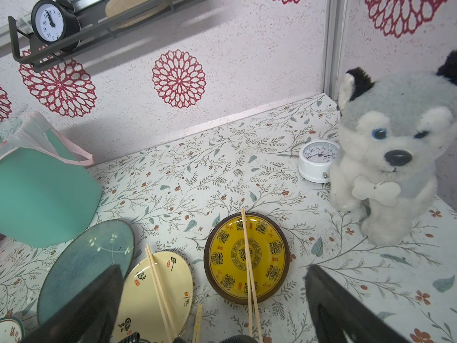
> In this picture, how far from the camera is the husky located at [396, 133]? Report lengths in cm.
approx. 23.3cm
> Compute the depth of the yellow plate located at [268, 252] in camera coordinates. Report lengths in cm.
approx. 35.0cm
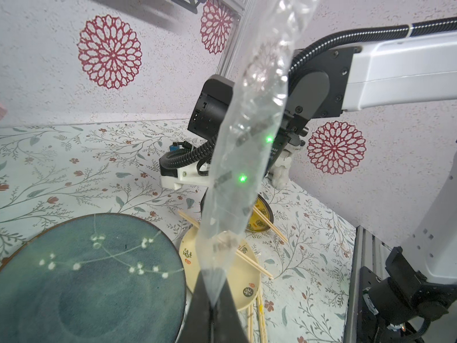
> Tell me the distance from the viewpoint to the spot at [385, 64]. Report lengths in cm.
approx. 18.2cm
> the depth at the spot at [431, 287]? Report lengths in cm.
approx. 32.7cm
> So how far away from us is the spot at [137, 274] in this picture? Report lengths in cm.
approx. 26.5cm
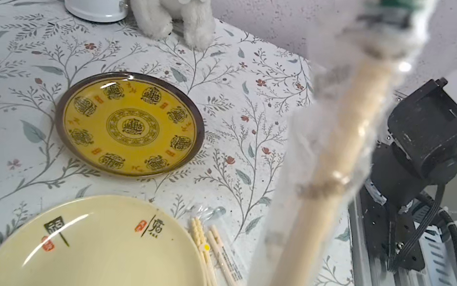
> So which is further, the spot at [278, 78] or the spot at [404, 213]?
the spot at [278, 78]
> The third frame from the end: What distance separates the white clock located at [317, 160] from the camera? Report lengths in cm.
approx. 42.3cm
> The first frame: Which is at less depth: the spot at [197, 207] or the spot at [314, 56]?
the spot at [197, 207]
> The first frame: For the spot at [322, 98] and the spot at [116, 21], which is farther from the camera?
the spot at [322, 98]
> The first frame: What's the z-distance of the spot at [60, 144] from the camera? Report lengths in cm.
approx. 44.9cm
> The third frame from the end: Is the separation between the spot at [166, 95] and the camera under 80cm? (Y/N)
Y
